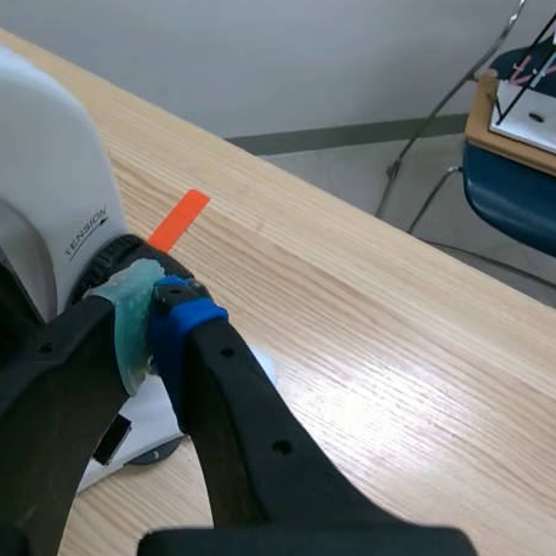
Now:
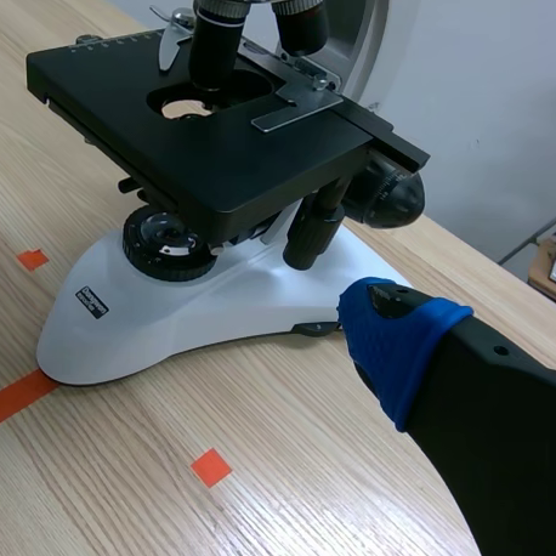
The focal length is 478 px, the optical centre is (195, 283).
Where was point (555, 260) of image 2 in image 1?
[494, 104]
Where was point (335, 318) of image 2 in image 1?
[174, 434]
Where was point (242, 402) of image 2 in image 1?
out of view
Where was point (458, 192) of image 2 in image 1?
[381, 33]
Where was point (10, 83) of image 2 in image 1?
out of view
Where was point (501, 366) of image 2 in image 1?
on the gripper
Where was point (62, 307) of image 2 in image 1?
out of view
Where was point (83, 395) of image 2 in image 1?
out of view
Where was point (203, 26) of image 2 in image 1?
out of view
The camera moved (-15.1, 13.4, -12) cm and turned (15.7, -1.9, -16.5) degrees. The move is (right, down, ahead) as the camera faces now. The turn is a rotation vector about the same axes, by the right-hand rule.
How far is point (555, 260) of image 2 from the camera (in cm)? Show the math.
Match in image 1: (494, 104)
Lens distortion: too large to triangulate
Depth: about 103.2 cm
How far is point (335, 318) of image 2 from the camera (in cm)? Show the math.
Match in image 1: (174, 434)
Lens distortion: small
Corrected for the turn = (174, 434) rotated by (-15.7, 1.9, 16.5) degrees = (120, 581)
Parallax in y = 581 - 318 = 263 px
Pixels from centre = 581 - 283 = 298 px
Depth = (focal length * move down - pixels from centre * move ahead) / parallax = (478 * 13.4 - 298 * (-12)) / 263 = (6405.2 - (-3576)) / 263 = 9981.2 / 263 = 38.0 cm
